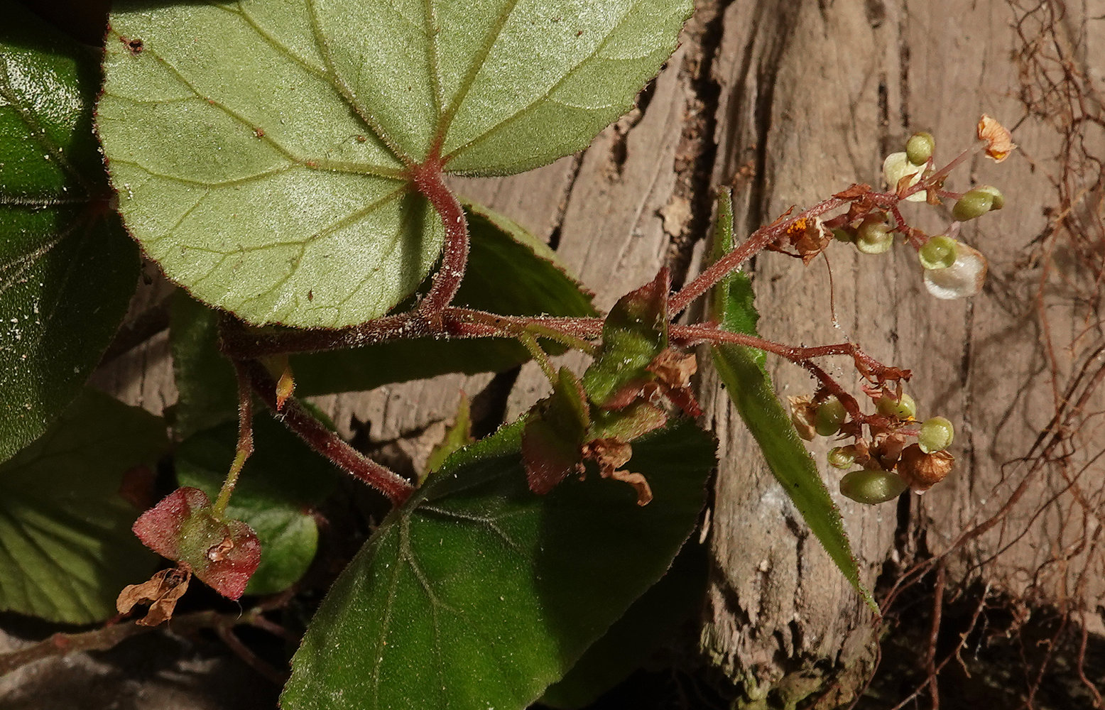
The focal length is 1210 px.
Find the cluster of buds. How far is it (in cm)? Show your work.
Location: (920, 187)
Opposite edges: (802, 255), (1015, 147)
Span in pixels = √((1015 - 802)² + (255 - 147)²) = 239 px
True span ≈ 3.2 cm
Distance from the camera = focal length · true span / span in pixels = 1210 · 3.2 / 239 = 16.2 cm
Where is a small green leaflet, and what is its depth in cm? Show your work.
Location: (770, 412)
Opposite edges: (721, 193), (876, 610)
Span in pixels = √((876 - 721)² + (610 - 193)²) = 445 px
True span ≈ 5.9 cm
Distance from the camera = focal length · true span / span in pixels = 1210 · 5.9 / 445 = 16.0 cm
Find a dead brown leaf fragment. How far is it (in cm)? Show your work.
Location: (156, 596)
Opposite edges: (119, 613), (191, 576)
Span in pixels = √((191 - 119)² + (613 - 576)²) = 81 px
True span ≈ 1.1 cm
Distance from the camera = focal length · true span / span in pixels = 1210 · 1.1 / 81 = 16.4 cm
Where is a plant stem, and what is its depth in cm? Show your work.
Location: (743, 255)
Opposite edges: (667, 306), (838, 198)
Span in pixels = √((838 - 667)² + (306 - 198)²) = 202 px
True span ≈ 2.7 cm
Distance from the camera = focal length · true span / span in pixels = 1210 · 2.7 / 202 = 16.2 cm
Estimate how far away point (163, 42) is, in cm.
15.4
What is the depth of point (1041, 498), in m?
0.244
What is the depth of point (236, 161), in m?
0.160
